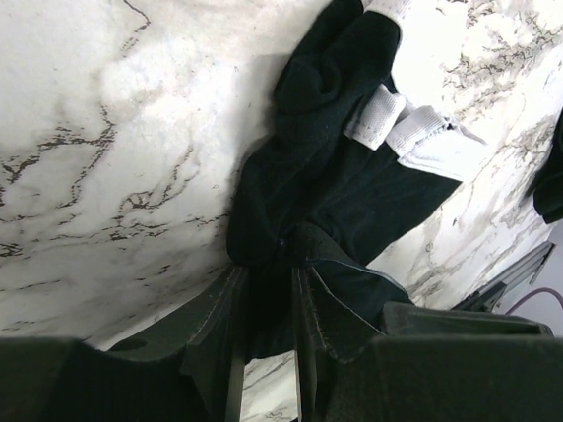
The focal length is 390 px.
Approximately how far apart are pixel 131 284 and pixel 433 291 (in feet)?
0.99

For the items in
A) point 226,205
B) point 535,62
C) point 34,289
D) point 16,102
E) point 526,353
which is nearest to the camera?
point 526,353

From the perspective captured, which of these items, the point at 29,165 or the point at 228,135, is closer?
the point at 29,165

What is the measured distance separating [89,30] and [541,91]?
1.035ft

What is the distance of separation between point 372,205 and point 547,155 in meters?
0.32

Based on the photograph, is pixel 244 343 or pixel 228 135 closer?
pixel 228 135

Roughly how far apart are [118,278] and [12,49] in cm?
6.8

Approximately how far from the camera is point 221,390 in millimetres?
97

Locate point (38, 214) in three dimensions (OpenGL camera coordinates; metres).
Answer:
(-0.060, -0.001, -0.096)

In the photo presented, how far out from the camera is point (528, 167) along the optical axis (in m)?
0.36

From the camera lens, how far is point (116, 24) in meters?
0.09

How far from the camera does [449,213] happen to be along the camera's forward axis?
0.924 ft

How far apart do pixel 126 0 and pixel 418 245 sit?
0.24m

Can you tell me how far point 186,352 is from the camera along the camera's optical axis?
0.216ft

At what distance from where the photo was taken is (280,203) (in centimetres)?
14.1

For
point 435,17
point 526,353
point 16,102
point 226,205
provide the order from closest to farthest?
1. point 526,353
2. point 16,102
3. point 226,205
4. point 435,17

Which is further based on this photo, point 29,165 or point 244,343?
point 244,343

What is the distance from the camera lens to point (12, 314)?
0.338 ft

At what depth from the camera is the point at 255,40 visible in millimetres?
112

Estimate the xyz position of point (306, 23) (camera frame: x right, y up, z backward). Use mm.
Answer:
(8, 58, -120)

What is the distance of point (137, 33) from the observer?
91 mm

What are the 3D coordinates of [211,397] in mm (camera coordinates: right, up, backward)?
(-15, -41, -83)

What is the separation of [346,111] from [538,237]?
1.984ft
